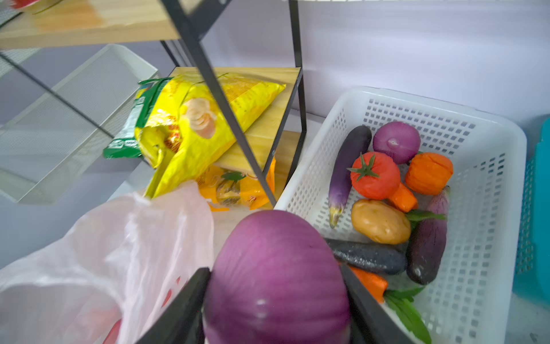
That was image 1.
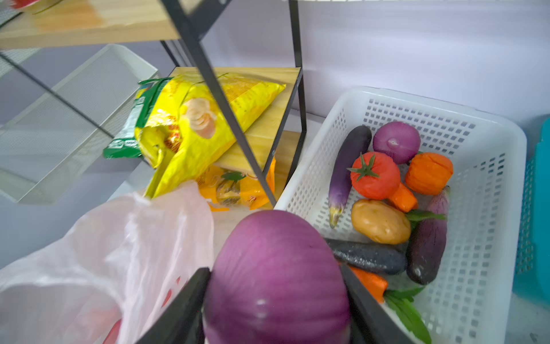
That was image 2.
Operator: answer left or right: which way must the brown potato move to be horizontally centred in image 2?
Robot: left
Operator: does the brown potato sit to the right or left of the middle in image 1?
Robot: right
